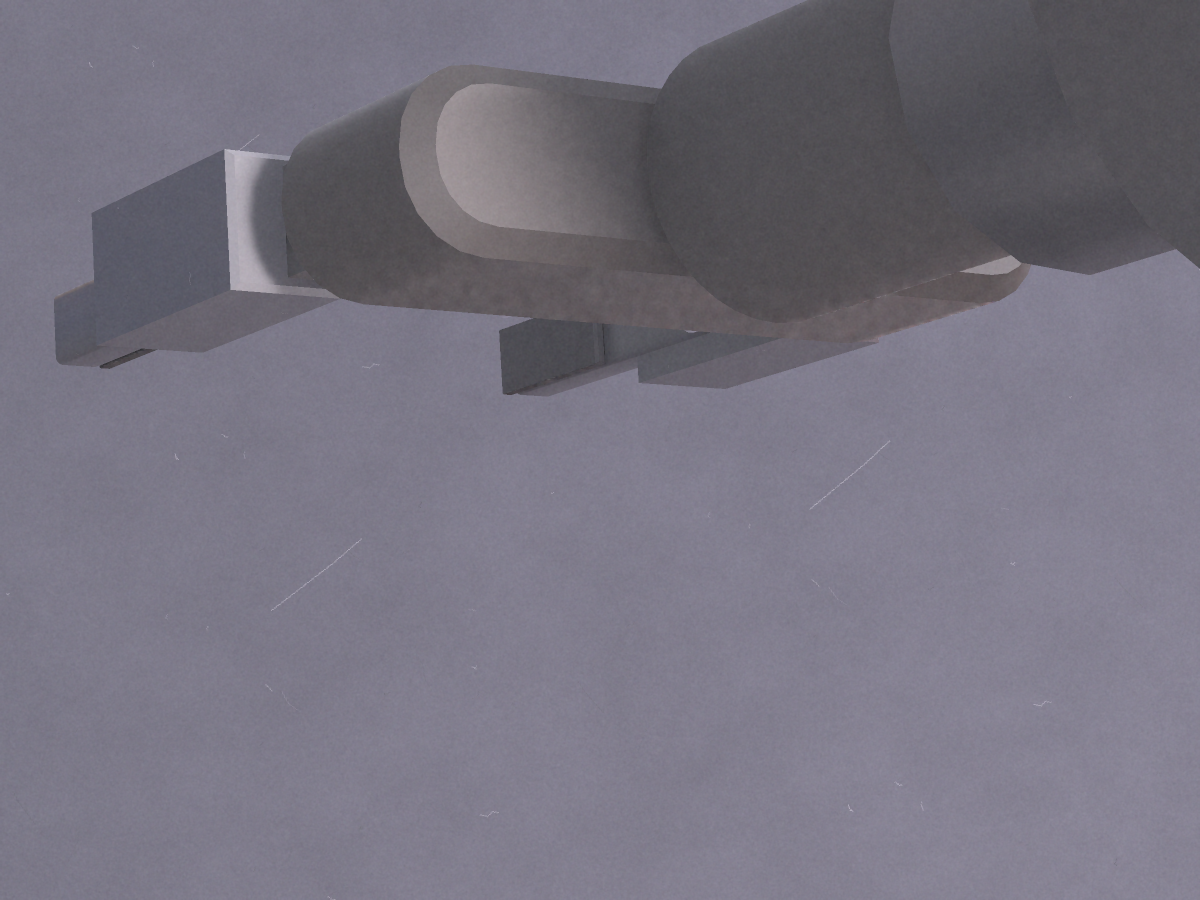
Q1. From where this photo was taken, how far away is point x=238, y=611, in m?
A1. 1.61 m

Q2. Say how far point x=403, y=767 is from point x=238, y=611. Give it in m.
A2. 0.11 m

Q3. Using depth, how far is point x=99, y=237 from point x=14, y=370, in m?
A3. 1.17 m

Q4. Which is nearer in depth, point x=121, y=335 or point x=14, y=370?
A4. Point x=121, y=335

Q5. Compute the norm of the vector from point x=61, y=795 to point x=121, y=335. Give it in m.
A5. 1.05 m

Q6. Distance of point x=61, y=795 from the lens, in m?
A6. 1.55 m

